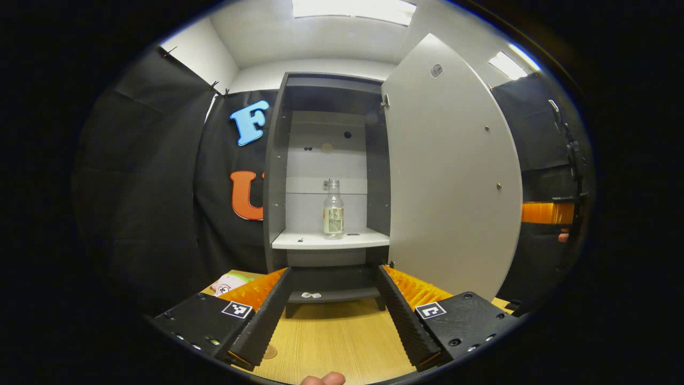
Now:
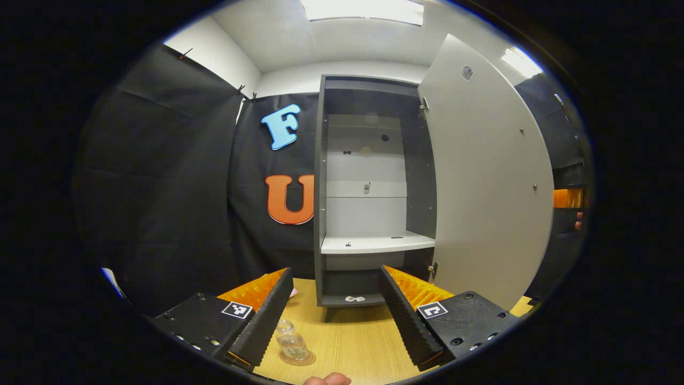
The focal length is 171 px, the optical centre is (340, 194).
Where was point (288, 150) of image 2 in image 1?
[254, 146]
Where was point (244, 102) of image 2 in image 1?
[216, 98]
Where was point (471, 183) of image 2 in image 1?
[424, 180]
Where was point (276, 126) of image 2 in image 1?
[244, 122]
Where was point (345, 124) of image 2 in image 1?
[308, 121]
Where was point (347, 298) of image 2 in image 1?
[303, 294]
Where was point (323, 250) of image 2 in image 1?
[274, 245]
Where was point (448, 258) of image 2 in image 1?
[404, 257]
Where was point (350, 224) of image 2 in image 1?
[308, 220]
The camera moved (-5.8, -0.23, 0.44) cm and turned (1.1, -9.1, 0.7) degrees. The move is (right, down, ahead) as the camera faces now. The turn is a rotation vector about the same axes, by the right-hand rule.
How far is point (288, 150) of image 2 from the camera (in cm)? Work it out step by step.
In image 1: (254, 146)
Lens distortion: too large to triangulate
Estimated depth ≈ 90.7 cm
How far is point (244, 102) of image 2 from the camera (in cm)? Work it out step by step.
In image 1: (216, 98)
Lens distortion: too large to triangulate
Estimated depth ≈ 89.6 cm
